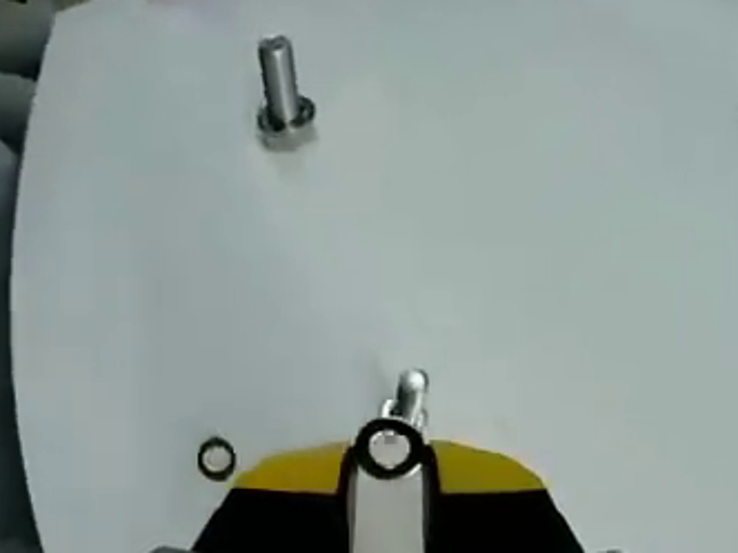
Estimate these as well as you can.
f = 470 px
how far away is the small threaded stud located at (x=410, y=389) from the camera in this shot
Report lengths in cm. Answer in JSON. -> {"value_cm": 14.6}
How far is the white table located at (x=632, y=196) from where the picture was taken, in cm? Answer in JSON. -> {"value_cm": 25.3}
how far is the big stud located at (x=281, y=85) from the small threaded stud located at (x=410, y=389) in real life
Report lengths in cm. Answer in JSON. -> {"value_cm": 17.9}
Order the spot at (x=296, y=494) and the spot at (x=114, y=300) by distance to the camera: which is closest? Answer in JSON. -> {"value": "spot at (x=296, y=494)"}
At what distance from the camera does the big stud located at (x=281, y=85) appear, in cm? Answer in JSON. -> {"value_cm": 24.0}
